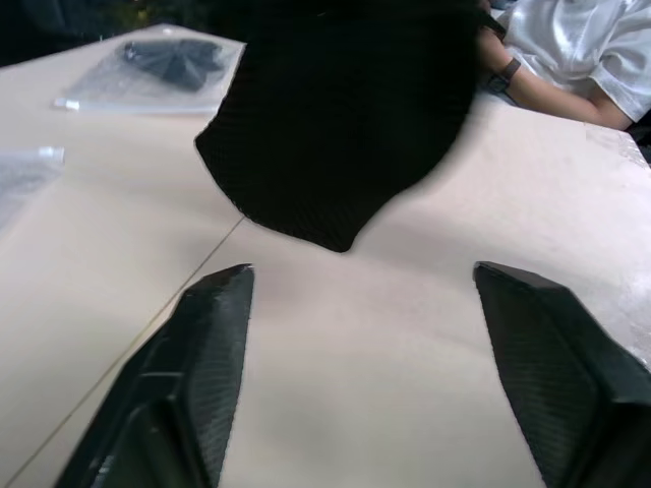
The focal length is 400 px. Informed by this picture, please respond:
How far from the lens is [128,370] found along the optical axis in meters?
0.064

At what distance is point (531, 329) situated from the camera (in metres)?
0.074

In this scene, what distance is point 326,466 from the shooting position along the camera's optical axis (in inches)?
6.86

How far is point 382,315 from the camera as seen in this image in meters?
0.251

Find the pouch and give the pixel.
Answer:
[336, 121]

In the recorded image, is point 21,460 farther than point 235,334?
Yes

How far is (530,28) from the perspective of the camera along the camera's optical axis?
0.887m

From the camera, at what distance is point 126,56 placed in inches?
21.81

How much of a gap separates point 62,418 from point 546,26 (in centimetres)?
107.5

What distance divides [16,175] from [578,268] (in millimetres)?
461

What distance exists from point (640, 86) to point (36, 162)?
1.018 metres

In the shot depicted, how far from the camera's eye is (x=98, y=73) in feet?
1.654

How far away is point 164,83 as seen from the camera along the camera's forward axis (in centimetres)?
49.8

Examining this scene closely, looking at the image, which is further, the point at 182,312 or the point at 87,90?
the point at 87,90

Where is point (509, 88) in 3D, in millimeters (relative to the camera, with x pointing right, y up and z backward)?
(381, 326, -825)

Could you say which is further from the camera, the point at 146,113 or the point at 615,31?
the point at 615,31

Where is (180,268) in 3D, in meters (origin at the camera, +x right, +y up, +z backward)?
(-0.097, -0.016, -0.268)

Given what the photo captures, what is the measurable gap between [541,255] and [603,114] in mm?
675
